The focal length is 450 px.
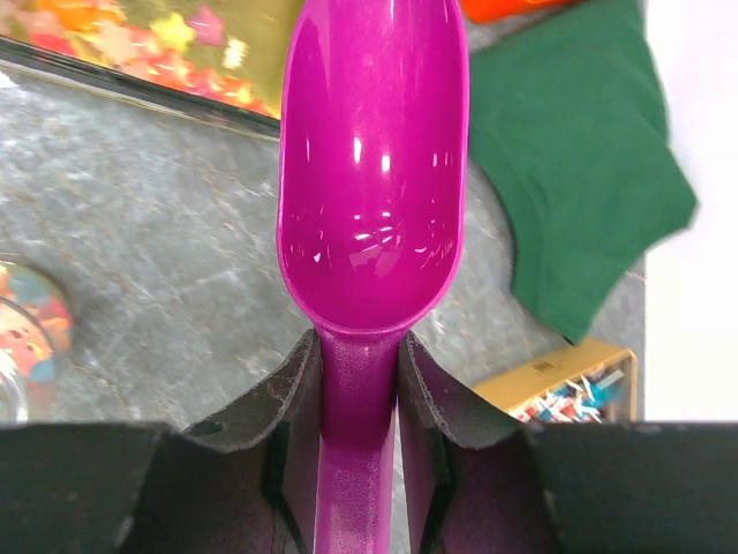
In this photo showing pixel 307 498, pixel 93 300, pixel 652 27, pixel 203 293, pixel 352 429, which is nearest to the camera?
pixel 307 498

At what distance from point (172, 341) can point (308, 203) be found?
0.189 meters

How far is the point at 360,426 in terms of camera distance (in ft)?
0.439

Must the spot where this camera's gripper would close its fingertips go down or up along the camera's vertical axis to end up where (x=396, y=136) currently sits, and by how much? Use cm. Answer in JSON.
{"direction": "up", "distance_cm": 6.5}

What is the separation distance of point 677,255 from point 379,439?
1.663 feet

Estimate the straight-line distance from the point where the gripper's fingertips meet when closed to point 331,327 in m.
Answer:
0.022

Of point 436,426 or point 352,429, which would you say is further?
point 352,429

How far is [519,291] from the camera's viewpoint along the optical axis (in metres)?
0.415

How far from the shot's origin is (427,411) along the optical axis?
82mm

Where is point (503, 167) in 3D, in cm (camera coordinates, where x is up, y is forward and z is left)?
(9.1, 37.0, -11.2)

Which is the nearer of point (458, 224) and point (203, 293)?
point (458, 224)

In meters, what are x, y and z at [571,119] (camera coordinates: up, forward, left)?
(0.139, 0.391, -0.179)

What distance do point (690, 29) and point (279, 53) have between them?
408 mm

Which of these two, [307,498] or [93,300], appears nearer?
[307,498]

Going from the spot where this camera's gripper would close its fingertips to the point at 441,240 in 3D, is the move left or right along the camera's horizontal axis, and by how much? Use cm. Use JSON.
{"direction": "right", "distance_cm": 2.5}

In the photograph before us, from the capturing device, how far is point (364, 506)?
0.137 metres

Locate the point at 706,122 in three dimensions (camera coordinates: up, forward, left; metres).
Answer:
(0.154, 0.441, -0.336)

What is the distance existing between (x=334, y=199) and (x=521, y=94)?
285 mm

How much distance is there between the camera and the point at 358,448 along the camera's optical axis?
0.135 metres

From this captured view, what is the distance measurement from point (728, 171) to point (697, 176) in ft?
0.088

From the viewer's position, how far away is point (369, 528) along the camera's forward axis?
0.452 feet

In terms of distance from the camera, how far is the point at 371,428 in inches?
5.29

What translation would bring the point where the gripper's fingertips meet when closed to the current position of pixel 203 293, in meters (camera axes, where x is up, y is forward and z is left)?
(0.011, 0.143, 0.104)

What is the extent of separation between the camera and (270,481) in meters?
0.060

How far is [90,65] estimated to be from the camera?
0.666ft

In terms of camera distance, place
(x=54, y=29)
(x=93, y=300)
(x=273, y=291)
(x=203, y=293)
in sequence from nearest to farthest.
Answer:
(x=54, y=29), (x=93, y=300), (x=203, y=293), (x=273, y=291)

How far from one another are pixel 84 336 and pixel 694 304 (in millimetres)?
583
